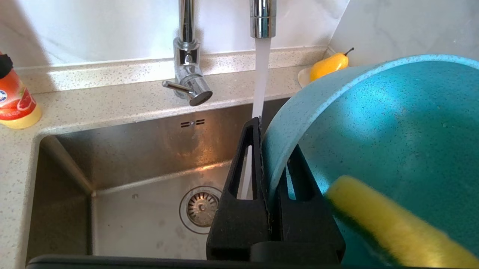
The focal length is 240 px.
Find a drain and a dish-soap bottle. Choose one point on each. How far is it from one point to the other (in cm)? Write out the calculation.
Drain: at (198, 206), depth ~ 56.4 cm
Dish-soap bottle: at (20, 112), depth ~ 35.8 cm
Gap in the image plane ~ 30.4 cm
Depth gap = 56.4 - 35.8 = 20.6 cm
Total distance = sqrt(gap in the image plane**2 + depth gap**2) = sqrt(30.4**2 + 20.6**2) = 36.7 cm
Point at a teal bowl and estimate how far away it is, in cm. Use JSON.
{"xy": [418, 120], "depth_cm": 15.0}
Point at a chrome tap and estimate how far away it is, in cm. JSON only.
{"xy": [190, 87], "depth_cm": 40.5}
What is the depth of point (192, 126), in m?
0.50
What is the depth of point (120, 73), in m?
0.46
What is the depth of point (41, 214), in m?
0.34
